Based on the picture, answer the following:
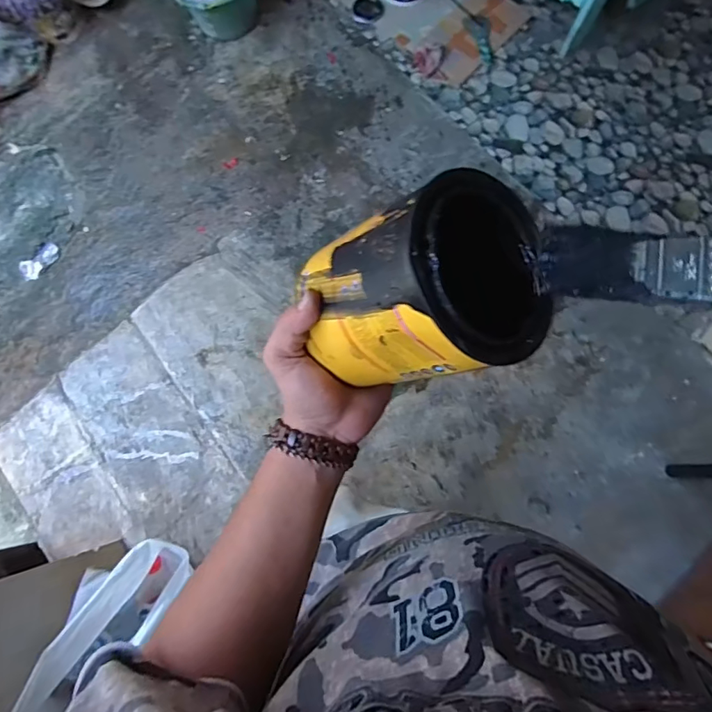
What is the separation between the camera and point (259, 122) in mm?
1452

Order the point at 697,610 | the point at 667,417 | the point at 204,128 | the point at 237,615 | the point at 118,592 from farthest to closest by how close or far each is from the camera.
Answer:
1. the point at 204,128
2. the point at 667,417
3. the point at 697,610
4. the point at 118,592
5. the point at 237,615

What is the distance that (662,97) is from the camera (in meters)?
1.506

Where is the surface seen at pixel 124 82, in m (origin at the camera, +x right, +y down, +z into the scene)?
(-0.760, -0.900, 1.525)

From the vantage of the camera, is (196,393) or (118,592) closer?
(118,592)

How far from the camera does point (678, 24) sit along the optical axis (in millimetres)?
1561

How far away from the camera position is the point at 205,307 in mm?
1390

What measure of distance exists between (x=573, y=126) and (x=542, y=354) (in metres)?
0.709

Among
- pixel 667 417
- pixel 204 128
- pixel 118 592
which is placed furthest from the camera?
pixel 204 128

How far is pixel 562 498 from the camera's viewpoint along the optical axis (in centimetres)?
125.2

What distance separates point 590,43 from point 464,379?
45.30 inches

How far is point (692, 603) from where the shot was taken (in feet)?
3.402

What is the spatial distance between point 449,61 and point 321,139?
46.3 cm

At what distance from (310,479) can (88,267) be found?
1420 mm

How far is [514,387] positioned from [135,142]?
1361 millimetres

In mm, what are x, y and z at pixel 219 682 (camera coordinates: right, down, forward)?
(-76, 179, 278)

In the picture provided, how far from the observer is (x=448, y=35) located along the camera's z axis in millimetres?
1508

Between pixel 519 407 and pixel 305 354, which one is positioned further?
pixel 519 407

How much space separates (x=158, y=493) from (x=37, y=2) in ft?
4.841

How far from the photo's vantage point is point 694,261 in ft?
0.767

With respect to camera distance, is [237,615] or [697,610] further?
[697,610]

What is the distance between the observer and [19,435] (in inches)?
54.60

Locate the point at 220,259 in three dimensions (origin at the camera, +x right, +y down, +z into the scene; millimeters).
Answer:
(-402, -285, 1412)
